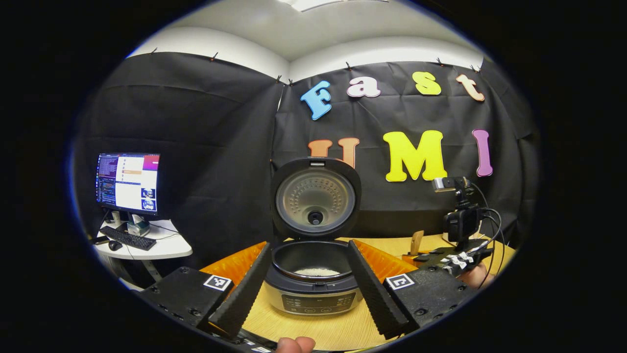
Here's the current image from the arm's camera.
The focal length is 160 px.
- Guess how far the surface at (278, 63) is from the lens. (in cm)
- The depth is 136 cm.
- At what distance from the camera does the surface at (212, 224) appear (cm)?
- Depth: 76 cm.
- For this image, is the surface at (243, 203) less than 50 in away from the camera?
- yes
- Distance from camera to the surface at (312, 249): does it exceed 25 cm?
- yes
